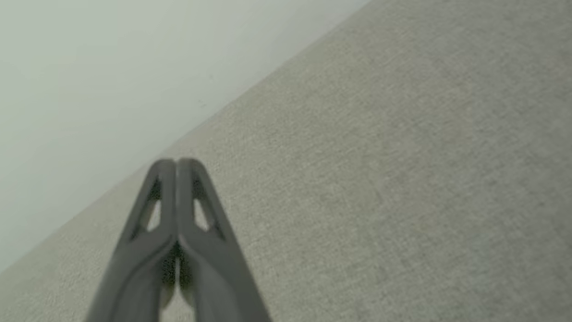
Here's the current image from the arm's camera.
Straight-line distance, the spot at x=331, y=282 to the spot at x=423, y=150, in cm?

8.6 centimetres.

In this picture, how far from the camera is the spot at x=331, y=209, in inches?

10.6 inches.

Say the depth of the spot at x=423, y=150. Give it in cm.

26.2 centimetres.

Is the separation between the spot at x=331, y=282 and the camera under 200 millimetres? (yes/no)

No.

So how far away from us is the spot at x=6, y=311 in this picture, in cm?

43.6 centimetres.

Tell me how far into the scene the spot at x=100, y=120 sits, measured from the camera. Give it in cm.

64.9 centimetres.

